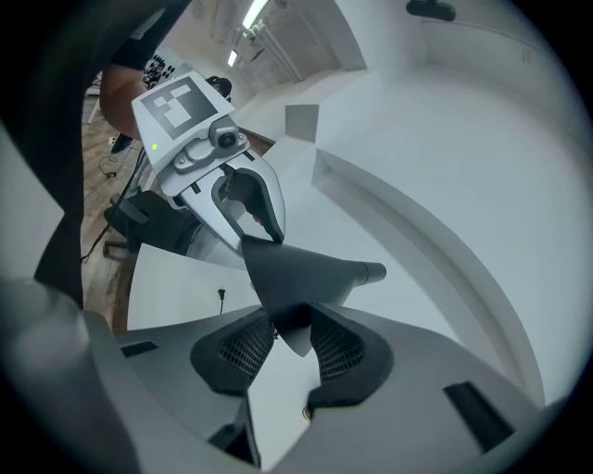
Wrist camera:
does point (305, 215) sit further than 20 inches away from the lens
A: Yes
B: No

A

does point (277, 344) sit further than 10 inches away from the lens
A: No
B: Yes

B

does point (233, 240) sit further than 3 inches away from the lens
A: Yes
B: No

A

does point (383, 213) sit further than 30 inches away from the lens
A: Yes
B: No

B

